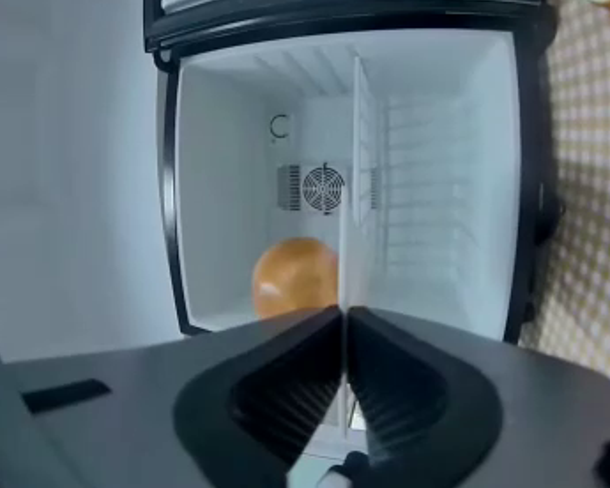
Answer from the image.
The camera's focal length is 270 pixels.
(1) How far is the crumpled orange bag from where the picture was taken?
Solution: not in frame
(2) Point to the orange bun.
Solution: (296, 274)
(3) Check if the spot at pixel (282, 191) is closer to camera than the spot at pixel (144, 352). Answer yes or no.
Solution: no
